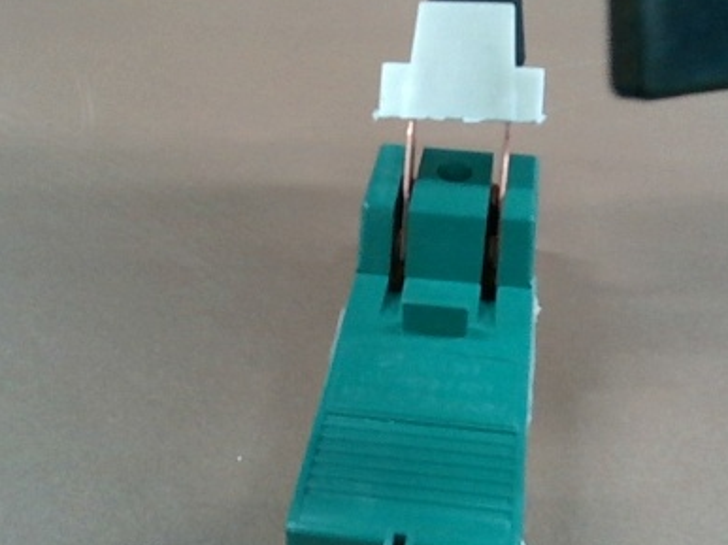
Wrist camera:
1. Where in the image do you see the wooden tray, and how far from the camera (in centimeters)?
Not in the image.
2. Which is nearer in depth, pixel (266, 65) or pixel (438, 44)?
Pixel (438, 44).
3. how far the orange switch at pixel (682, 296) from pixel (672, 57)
No orange switch in view.
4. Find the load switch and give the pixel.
(419, 404)
